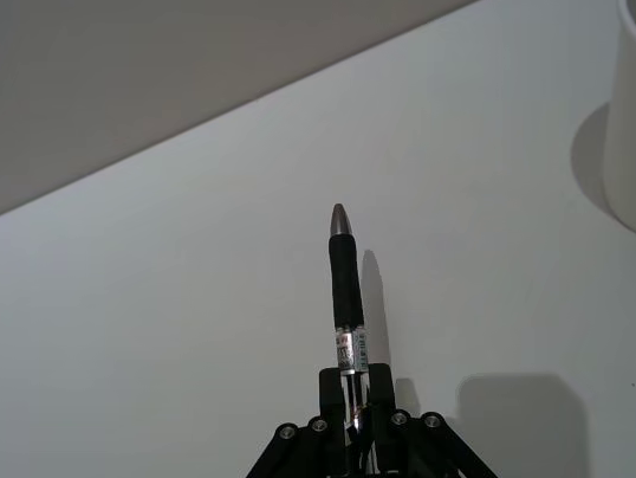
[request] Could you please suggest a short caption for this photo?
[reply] A robotic gripper holds a pen above a plain surface.
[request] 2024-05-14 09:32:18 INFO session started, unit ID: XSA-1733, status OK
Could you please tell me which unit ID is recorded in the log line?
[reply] The unit ID recorded in the log line is XSA-1733.
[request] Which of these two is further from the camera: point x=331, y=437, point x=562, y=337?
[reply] point x=562, y=337
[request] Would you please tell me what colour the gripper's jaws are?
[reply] The gripper's jaws are black.
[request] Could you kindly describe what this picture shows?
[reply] The picture shows a pen with a dark grip and a metallic tip held between gripper jaws over a pale surface, with part of a white, rounded object at the right edge.
